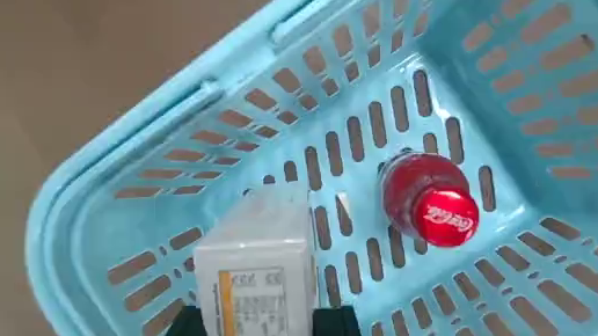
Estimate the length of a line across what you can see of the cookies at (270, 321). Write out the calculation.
Actual span ≈ 3.0 cm
Endpoints: (204, 325), (310, 320)
Apparent span = √((310 − 204)² + (325 − 320)²) = 106 px
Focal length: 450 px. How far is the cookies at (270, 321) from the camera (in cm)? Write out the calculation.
Distance = focal length × actual span ÷ apparent span = 450 × 3.0 ÷ 106 = 12.7 cm
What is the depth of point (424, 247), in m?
0.38
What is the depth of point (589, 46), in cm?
21.5
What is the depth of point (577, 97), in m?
0.25
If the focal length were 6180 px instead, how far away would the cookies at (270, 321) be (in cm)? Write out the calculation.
Distance = focal length × actual span ÷ apparent span = 6180 × 3.0 ÷ 106 = 174.9 cm
